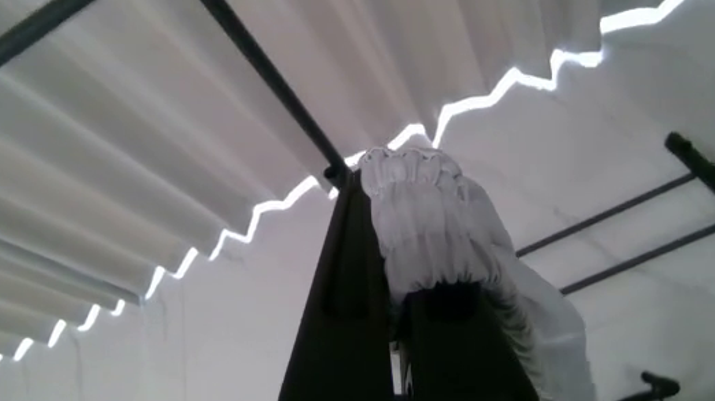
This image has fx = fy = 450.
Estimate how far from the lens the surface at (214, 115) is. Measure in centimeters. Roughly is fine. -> About 130cm.
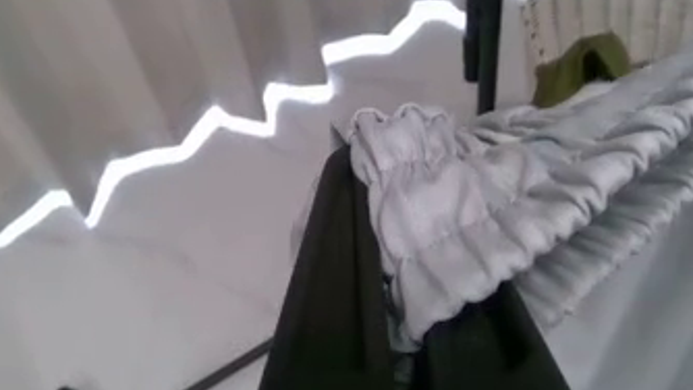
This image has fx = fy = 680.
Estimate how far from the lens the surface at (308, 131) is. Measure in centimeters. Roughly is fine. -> About 149cm.
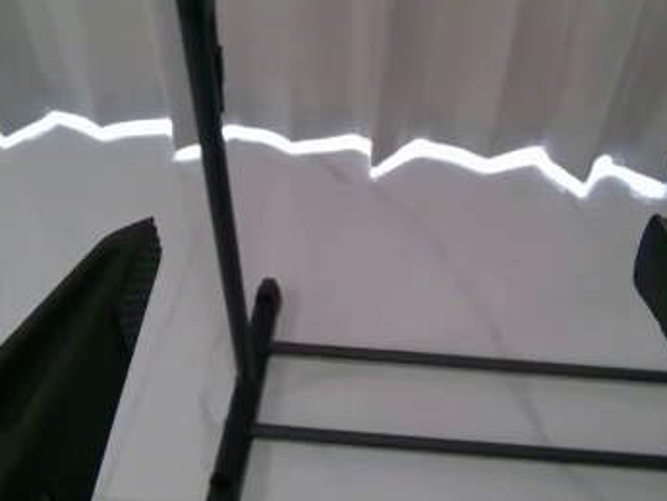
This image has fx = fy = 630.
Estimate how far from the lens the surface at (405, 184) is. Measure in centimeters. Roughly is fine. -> About 127cm.
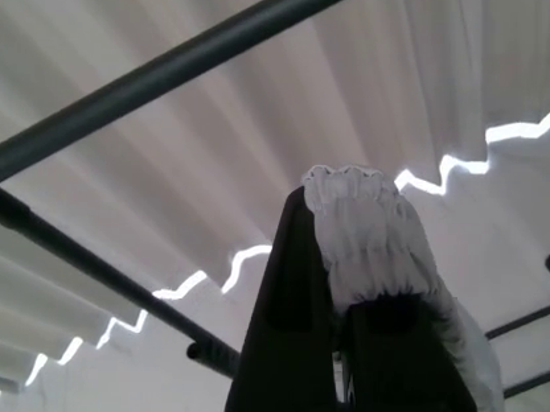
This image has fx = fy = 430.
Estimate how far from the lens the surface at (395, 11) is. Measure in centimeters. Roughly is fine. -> About 99cm.
